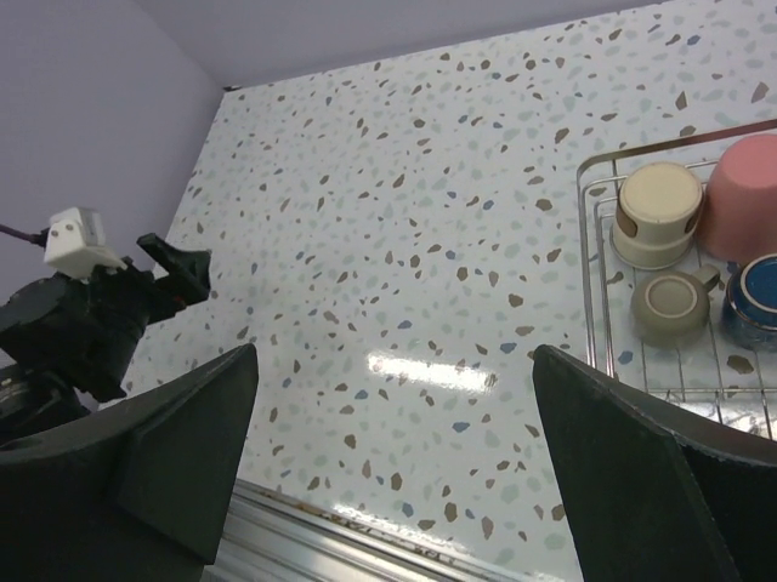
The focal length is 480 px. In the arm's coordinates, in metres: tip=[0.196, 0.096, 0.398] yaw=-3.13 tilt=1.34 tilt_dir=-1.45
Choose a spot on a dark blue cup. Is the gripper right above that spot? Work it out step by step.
Dark blue cup: at (750, 290)
Where the gripper would land: (571, 468)
Gap right in the image ≈ 0.163 m
Gap up in the image ≈ 0.112 m
Image right, in the arm's axes = (cos(yaw), sin(yaw)) = (cos(-3.13), sin(-3.13)) = (-1.000, -0.012)
Image up, in the arm's axes = (-sin(yaw), cos(yaw)) = (0.012, -1.000)
Move = gap right × image right + gap up × image up = 0.163 × (-1.000, -0.012) + 0.112 × (0.012, -1.000) = (-0.162, -0.114) m
New position = tip + move = (0.196, 0.096) + (-0.162, -0.114) = (0.034, -0.018) m
Distance to move = √((-0.162)² + (-0.114)²) = 0.198 m
Lined up (within 0.02 m)? 0.198 ≥ 0.02, so no
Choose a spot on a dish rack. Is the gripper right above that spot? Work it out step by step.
Dish rack: at (719, 381)
Where the gripper would land: (571, 468)
Gap right in the image ≈ 0.143 m
Gap up in the image ≈ 0.070 m
Image right, in the arm's axes = (cos(yaw), sin(yaw)) = (cos(-3.13), sin(-3.13)) = (-1.000, -0.012)
Image up, in the arm's axes = (-sin(yaw), cos(yaw)) = (0.012, -1.000)
Move = gap right × image right + gap up × image up = 0.143 × (-1.000, -0.012) + 0.070 × (0.012, -1.000) = (-0.142, -0.072) m
New position = tip + move = (0.196, 0.096) + (-0.142, -0.072) = (0.054, 0.024) m
Distance to move = √((-0.142)² + (-0.072)²) = 0.159 m
Lined up (within 0.02 m)? 0.159 ≥ 0.02, so no
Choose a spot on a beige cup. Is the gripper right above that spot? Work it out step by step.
Beige cup: at (659, 199)
Where the gripper would land: (571, 468)
Gap right in the image ≈ 0.120 m
Gap up in the image ≈ 0.206 m
Image right, in the arm's axes = (cos(yaw), sin(yaw)) = (cos(-3.13), sin(-3.13)) = (-1.000, -0.012)
Image up, in the arm's axes = (-sin(yaw), cos(yaw)) = (0.012, -1.000)
Move = gap right × image right + gap up × image up = 0.120 × (-1.000, -0.012) + 0.206 × (0.012, -1.000) = (-0.118, -0.207) m
New position = tip + move = (0.196, 0.096) + (-0.118, -0.207) = (0.078, -0.111) m
Distance to move = √((-0.118)² + (-0.207)²) = 0.238 m
Lined up (within 0.02 m)? 0.238 ≥ 0.02, so no
